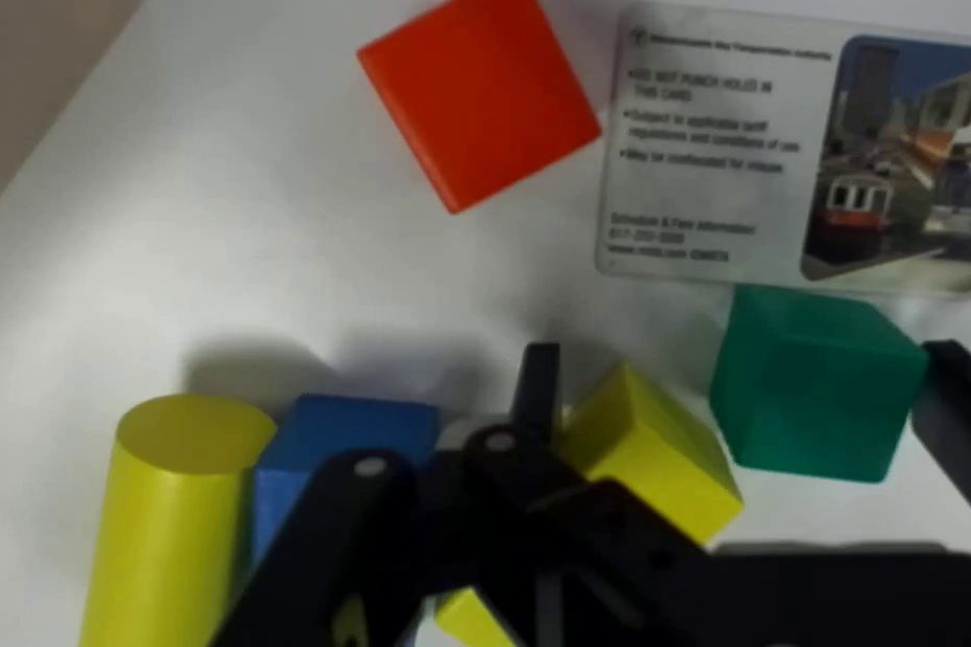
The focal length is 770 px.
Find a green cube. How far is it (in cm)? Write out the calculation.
Location: (819, 385)
Edge pixels: (714, 369), (913, 403)
Size in pixels = √((913 − 714)² + (403 − 369)²) = 202 px
Actual size ≈ 4.0 cm
Distance = focal length × actual size / size in pixels = 770 × 4.0 / 202 = 15.2 cm
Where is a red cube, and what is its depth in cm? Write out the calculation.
Location: (481, 92)
Edge pixels: (436, 6), (527, 176)
Size in pixels = √((527 − 436)² + (176 − 6)²) = 193 px
Actual size ≈ 2.9 cm
Distance = focal length × actual size / size in pixels = 770 × 2.9 / 193 = 11.6 cm
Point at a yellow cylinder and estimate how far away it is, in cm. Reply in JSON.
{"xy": [175, 522], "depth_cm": 13.9}
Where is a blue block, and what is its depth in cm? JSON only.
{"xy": [343, 427], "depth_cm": 15.4}
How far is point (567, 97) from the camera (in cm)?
12.0
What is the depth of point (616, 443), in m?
0.14
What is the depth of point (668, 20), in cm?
14.4
